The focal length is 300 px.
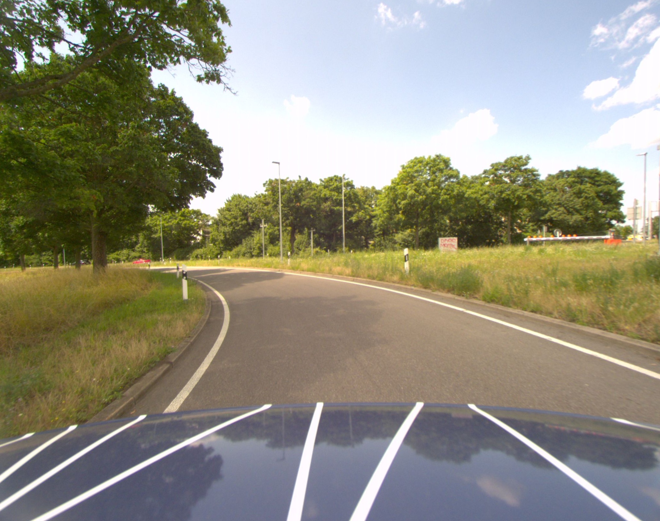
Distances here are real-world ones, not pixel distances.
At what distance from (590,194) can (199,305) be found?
53.4 m

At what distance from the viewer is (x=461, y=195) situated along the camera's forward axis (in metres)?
34.6

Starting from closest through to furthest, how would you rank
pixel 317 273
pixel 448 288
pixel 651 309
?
1. pixel 651 309
2. pixel 448 288
3. pixel 317 273

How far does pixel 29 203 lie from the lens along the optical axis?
12.6 meters

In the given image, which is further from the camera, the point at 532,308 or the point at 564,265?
the point at 564,265

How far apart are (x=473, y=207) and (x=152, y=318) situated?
37.7m

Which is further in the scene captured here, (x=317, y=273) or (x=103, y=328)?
(x=317, y=273)

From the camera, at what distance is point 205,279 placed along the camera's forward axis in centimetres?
1970

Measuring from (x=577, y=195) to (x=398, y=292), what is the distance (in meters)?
47.9

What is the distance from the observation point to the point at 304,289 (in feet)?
39.8

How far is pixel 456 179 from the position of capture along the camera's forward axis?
37.4m

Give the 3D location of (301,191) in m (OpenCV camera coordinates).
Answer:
(-2.72, -6.32, 26.86)

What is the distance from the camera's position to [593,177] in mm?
49562

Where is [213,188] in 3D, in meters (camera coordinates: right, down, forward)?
(-7.01, -4.34, 17.44)

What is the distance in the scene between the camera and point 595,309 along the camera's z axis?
484 centimetres

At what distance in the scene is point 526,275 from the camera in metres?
9.60

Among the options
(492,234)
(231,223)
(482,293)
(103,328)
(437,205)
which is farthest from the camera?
(231,223)

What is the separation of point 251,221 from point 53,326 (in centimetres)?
4764

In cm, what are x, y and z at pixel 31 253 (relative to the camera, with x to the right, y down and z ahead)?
(-2904, -68, 2767)

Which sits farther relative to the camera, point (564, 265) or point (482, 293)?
point (564, 265)

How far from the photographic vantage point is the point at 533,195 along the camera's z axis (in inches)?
1367

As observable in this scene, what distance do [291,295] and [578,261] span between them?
43.1ft

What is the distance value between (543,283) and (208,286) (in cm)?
1428
